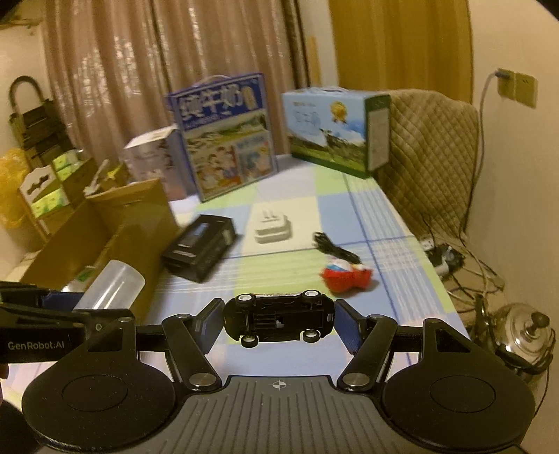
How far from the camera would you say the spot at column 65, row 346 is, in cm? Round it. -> 9
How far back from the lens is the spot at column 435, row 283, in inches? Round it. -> 14
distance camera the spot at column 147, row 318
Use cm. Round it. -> 37
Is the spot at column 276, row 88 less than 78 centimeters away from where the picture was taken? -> no
